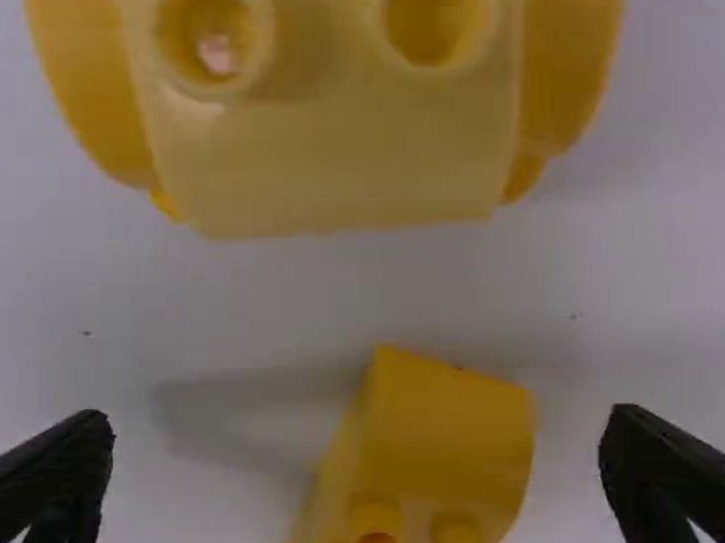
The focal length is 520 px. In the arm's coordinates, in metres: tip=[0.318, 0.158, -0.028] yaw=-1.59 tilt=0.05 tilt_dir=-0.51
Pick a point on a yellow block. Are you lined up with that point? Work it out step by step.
Yellow block: pixel (425, 471)
Where the gripper would land: (361, 437)
Error right in the picture: about 0.010 m
Error up in the picture: about 0.001 m
Picture right, in the arm's axes = (cos(yaw), sin(yaw)) = (cos(-1.59), sin(-1.59)) = (-0.019, -1.000)
Picture up, in the arm's axes = (-sin(yaw), cos(yaw)) = (1.000, -0.019)
Move = error right * picture right + error up * picture up = 0.010 * (-0.019, -1.000) + 0.001 * (1.000, -0.019) = (0.001, -0.010) m
New position = tip + move = (0.318, 0.158) + (0.001, -0.010) = (0.319, 0.148) m
Distance to move = sqrt(0.001^2 + (-0.010)^2) = 0.010 m
Lined up (within 0.02 m)? 0.010 < 0.02, so yes
